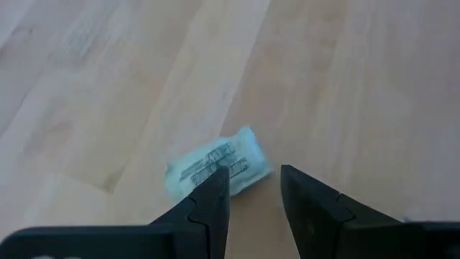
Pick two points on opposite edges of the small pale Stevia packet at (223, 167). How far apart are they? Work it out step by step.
True size ≈ 5.3 cm
Opposite edges: (169, 193), (261, 150)
Size in the image = √((261 − 169)² + (193 − 150)²) = 102 px
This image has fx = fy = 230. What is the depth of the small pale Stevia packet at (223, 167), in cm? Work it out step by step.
Distance = focal length × true size / size in the image = 230 × 5.3 / 102 = 12.0 cm
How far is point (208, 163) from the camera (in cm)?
12.2
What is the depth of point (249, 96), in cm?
13.3
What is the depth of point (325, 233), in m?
0.07
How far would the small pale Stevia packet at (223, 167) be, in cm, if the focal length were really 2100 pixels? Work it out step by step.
Distance = focal length × true size / size in the image = 2100 × 5.3 / 102 = 109.1 cm
